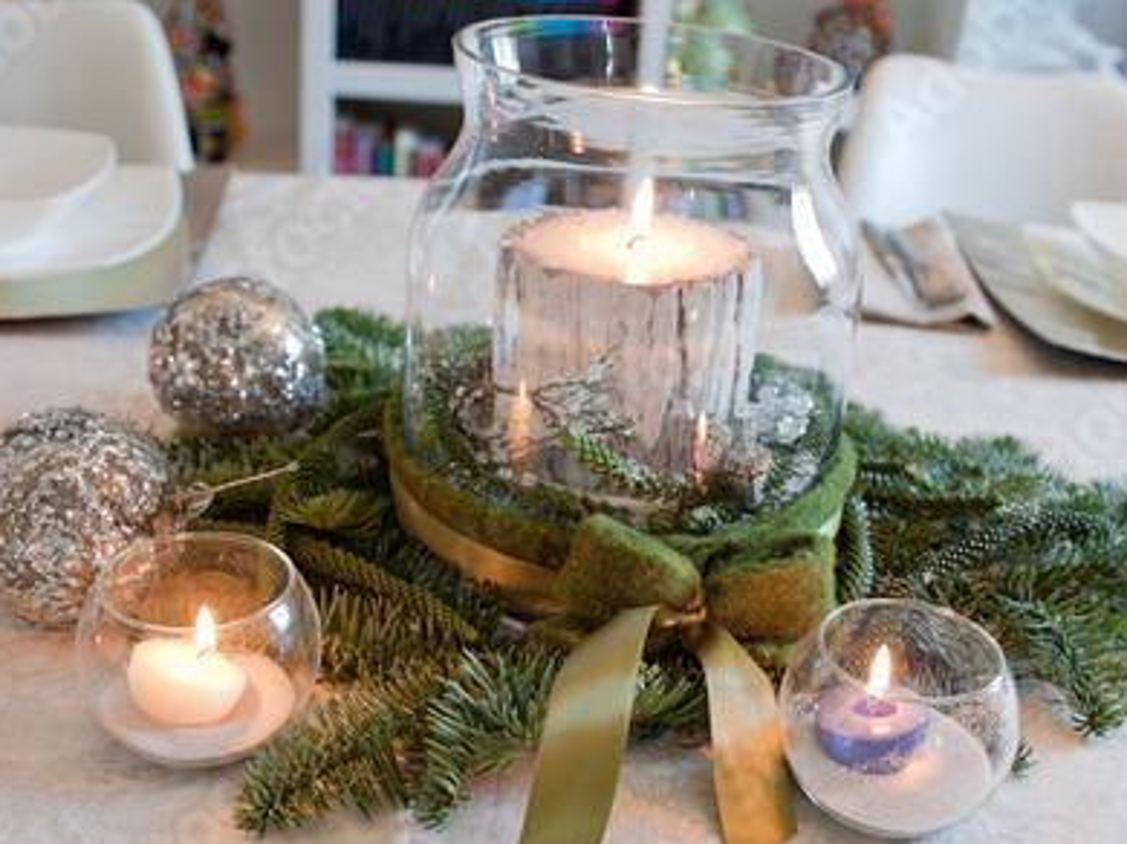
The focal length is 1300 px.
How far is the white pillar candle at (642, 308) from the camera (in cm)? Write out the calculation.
Endpoints: (643, 178), (645, 464)
Physical size ≈ 13.2 cm
Apparent size = √((645 − 643)² + (464 − 178)²) = 286 px
Depth = focal length × physical size / apparent size = 1300 × 13.2 / 286 = 60.0 cm
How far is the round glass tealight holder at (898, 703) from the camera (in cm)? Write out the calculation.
Endpoints: (778, 712), (1019, 712)
Physical size ≈ 9.4 cm
Apparent size = 1019 − 778 = 241 px
Depth = focal length × physical size / apparent size = 1300 × 9.4 / 241 = 50.7 cm
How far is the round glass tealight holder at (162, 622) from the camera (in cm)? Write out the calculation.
Endpoints: (76, 648), (321, 648)
Physical size ≈ 9.6 cm
Apparent size = 321 − 76 = 245 px
Depth = focal length × physical size / apparent size = 1300 × 9.6 / 245 = 50.9 cm
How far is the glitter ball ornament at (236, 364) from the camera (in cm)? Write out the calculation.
Endpoints: (148, 354), (325, 354)
Physical size ≈ 10.2 cm
Apparent size = 325 − 148 = 177 px
Depth = focal length × physical size / apparent size = 1300 × 10.2 / 177 = 74.9 cm
